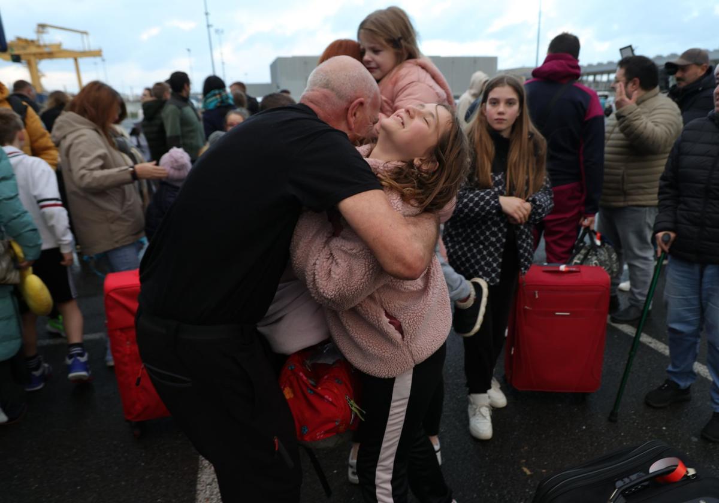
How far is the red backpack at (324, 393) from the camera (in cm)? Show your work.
Opposite edges: (301, 350), (332, 443)
Physical span ≈ 31.2 cm
Apparent span = sqrt((332 - 301)^2 + (443 - 350)^2) = 98 px
Focal length ≈ 470 px
Depth = focal length * physical span / apparent span = 470 * 31.2 / 98 = 149.6 cm
